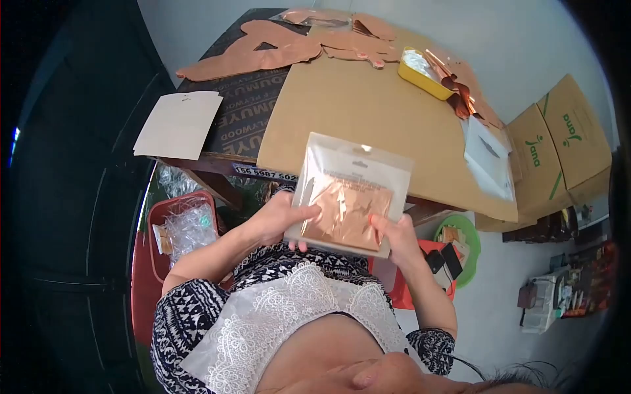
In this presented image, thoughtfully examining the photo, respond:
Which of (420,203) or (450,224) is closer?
(420,203)

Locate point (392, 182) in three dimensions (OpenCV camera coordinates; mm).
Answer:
(132, -24, 342)

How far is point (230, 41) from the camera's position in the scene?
1.580ft

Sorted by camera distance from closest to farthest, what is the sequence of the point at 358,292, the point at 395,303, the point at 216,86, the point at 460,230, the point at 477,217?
the point at 358,292 → the point at 216,86 → the point at 395,303 → the point at 460,230 → the point at 477,217

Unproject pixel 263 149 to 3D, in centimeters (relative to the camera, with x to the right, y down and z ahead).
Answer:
(-10.4, -8.9, 36.5)

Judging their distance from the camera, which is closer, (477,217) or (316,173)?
(316,173)

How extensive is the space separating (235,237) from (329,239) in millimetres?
156

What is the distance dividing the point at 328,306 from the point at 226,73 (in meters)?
0.576

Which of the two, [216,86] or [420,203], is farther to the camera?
[420,203]

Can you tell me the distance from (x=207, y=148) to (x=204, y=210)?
56.3cm

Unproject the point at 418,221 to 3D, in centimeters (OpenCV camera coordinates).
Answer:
(38.3, 9.7, 70.8)

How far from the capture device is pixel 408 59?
0.429 m

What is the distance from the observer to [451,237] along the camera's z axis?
1151 mm

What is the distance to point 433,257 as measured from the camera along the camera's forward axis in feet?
2.202

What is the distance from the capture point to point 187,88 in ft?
1.351

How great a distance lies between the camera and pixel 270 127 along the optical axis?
37.7cm

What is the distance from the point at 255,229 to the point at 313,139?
0.589 feet

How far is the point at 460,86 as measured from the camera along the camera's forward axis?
0.433m

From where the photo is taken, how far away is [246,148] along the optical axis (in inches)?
14.53

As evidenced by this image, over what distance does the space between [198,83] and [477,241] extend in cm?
176.1

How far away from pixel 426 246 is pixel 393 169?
0.529 metres

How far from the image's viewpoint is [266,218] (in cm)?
30.1

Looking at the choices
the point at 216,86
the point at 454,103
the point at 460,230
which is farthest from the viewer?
the point at 460,230
